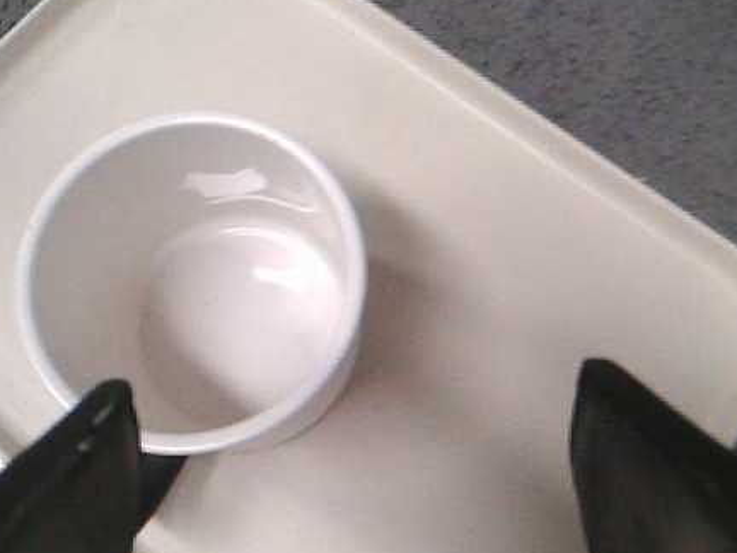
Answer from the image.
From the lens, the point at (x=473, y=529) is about 29 cm away.
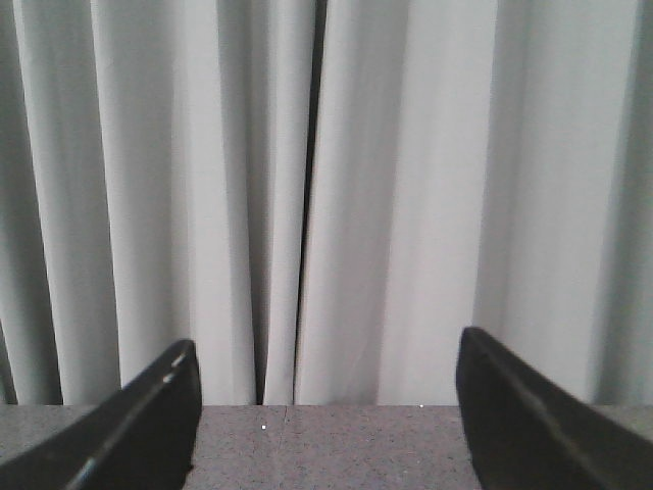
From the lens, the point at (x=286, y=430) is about 64 cm away.
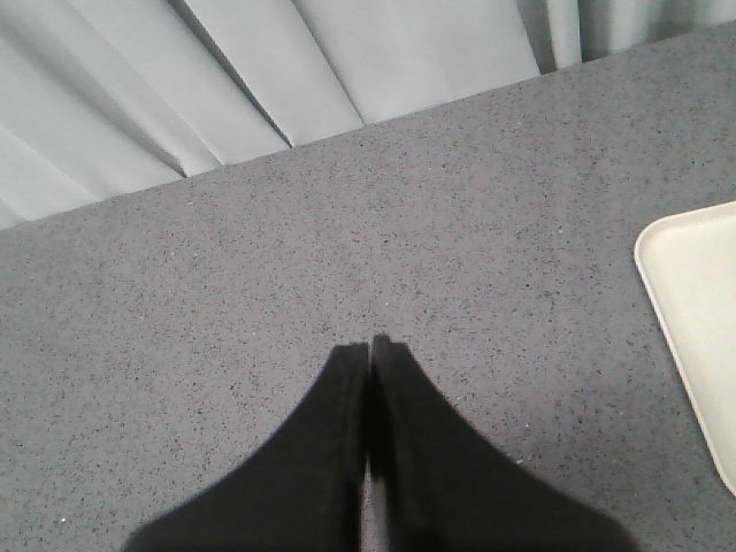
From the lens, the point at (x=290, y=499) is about 6 cm away.
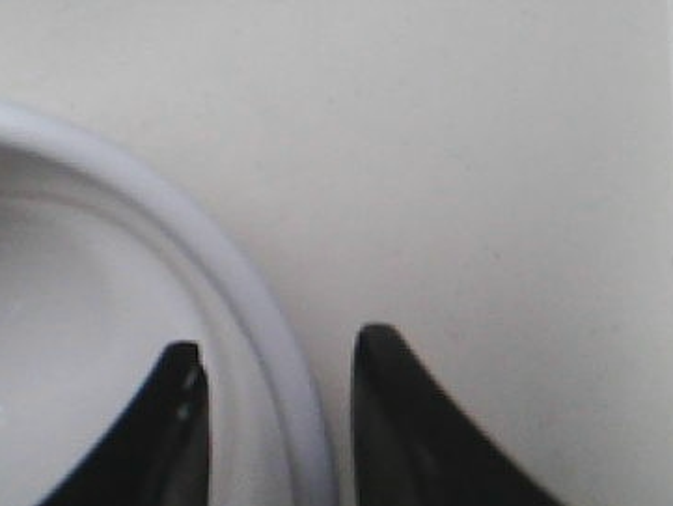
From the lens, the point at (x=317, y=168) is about 19 cm away.
